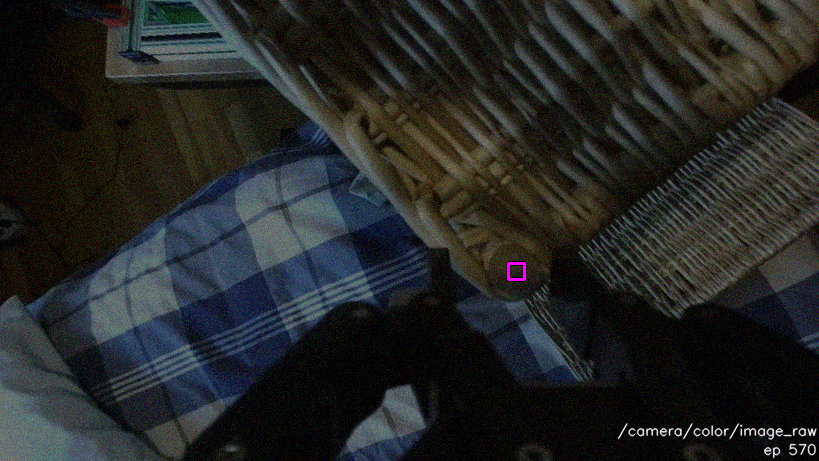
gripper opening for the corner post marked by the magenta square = 0.02 metres.
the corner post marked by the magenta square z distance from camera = 0.17 metres.
